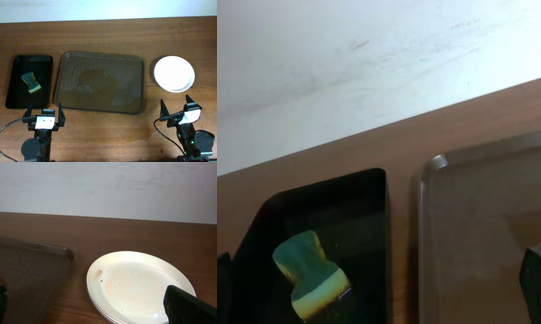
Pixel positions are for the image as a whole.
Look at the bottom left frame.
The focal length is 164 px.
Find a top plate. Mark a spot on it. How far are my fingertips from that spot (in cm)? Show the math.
Where the fingertips would meet: pixel (84, 292), depth ≈ 9.5 cm
Top plate: pixel (139, 287), depth ≈ 30.9 cm
Forward = object depth - fingertip depth = 30.9 - 9.5 = 21.4 cm
Right of the fingertips ≈ 10.4 cm
Down from the fingertips ≈ 6.8 cm
Total distance = sqrt(forward^2 + right^2 + down^2) = sqrt(21.4^2 + 10.4^2 + 6.8^2) = 24.7 cm
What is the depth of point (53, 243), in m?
0.467
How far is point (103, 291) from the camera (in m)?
0.300
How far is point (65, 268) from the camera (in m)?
0.370
